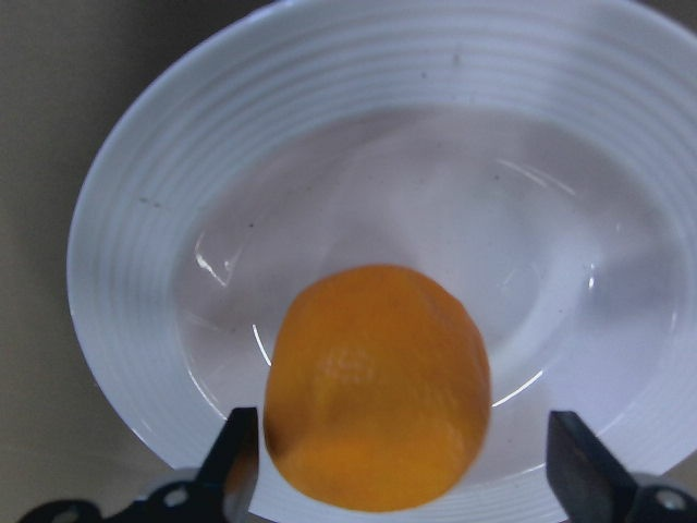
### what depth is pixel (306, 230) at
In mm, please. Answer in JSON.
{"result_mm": 178}

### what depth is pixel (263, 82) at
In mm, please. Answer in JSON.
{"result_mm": 126}

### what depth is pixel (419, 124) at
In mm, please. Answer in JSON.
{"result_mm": 143}

